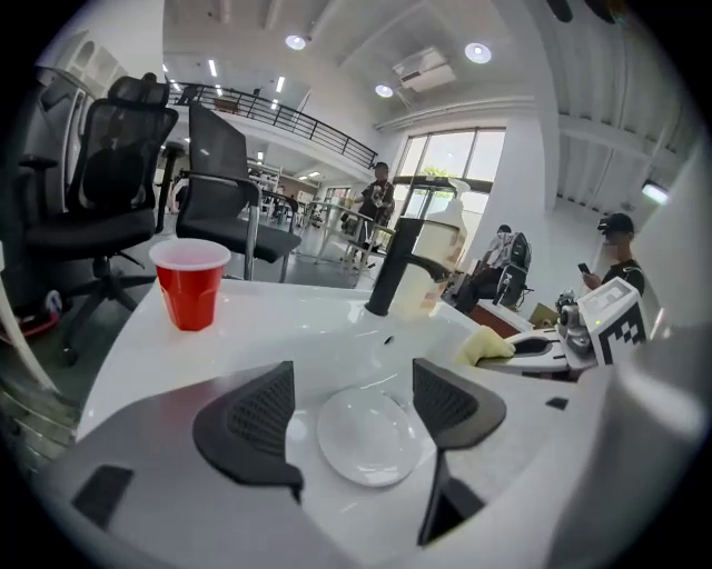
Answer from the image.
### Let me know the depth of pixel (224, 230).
1.8 ft

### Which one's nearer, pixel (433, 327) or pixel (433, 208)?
Pixel (433, 327)

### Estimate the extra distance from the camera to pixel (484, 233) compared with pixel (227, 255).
8.8 ft

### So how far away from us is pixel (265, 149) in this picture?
14.2 ft

